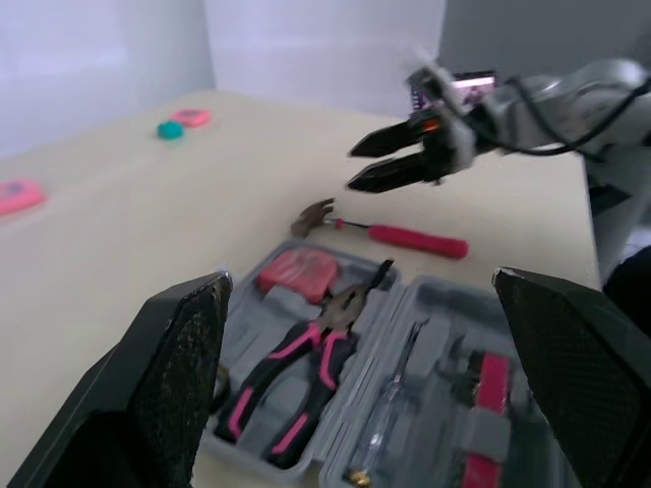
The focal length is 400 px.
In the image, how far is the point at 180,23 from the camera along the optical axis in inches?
33.36

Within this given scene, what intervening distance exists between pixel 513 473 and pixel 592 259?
25.9 centimetres

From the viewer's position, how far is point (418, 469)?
0.701 ft

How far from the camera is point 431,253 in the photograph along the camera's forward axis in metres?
0.390

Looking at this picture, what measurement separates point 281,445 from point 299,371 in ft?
0.163

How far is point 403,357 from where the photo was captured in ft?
0.873

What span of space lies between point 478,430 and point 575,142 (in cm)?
24.7

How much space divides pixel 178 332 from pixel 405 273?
0.309 m

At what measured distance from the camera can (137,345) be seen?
6.3cm

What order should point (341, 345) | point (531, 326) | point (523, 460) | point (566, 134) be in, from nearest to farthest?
point (531, 326) → point (523, 460) → point (341, 345) → point (566, 134)

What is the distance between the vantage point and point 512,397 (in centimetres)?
24.5

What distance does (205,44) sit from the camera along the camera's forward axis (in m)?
0.917

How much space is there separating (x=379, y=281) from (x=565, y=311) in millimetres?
255

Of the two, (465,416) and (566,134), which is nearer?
(465,416)

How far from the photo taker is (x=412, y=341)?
280mm

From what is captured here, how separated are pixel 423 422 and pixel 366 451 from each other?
0.042 m

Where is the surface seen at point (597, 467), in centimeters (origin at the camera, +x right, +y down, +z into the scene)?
(4.4, 3.6, 6.6)

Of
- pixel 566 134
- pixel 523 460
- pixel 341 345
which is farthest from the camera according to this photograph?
pixel 566 134

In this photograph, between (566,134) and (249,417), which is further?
(566,134)

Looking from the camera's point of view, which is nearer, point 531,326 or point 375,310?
point 531,326

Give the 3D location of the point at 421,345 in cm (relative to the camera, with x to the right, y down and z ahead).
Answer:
(6.3, 6.8, 27.7)

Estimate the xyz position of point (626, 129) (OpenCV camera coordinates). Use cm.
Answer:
(23.4, -9.4, 31.3)

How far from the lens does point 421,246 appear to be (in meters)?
0.392
